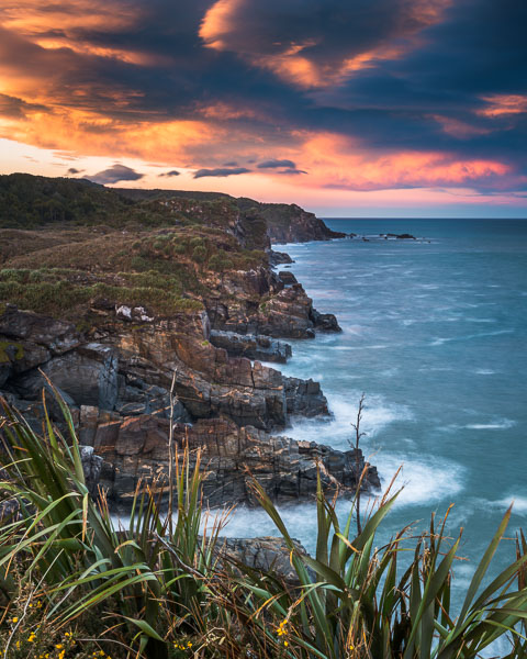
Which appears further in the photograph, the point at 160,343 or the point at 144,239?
the point at 144,239

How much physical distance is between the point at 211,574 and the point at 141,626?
1.11 meters

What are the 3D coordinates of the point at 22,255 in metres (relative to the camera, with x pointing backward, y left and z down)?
(-39.09, 19.82, -6.10)

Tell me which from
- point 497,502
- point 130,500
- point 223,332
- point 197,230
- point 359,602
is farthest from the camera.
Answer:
point 197,230

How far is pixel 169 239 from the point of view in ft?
149

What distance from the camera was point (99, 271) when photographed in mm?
35875

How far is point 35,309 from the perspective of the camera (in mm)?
25969

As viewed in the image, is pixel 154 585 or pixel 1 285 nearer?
pixel 154 585

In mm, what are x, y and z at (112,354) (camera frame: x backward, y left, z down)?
(-22109, 7023, 1149)

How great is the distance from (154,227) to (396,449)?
48.0 metres

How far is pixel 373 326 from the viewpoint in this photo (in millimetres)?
46688

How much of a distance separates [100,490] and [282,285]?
156 ft

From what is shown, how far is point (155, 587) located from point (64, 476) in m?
0.99

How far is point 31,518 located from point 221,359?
20.9 meters

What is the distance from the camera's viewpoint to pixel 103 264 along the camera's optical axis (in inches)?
1470

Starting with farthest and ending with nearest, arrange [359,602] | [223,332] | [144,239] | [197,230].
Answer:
[197,230] → [144,239] → [223,332] → [359,602]

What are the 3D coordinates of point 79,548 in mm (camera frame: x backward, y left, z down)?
(-2975, 1151, 1371)

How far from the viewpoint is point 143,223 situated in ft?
210

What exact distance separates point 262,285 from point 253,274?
2.00 m

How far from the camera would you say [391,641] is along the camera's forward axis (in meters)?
3.05

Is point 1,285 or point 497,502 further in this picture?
point 1,285

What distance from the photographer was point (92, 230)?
57.0 m

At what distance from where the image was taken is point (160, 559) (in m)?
3.36
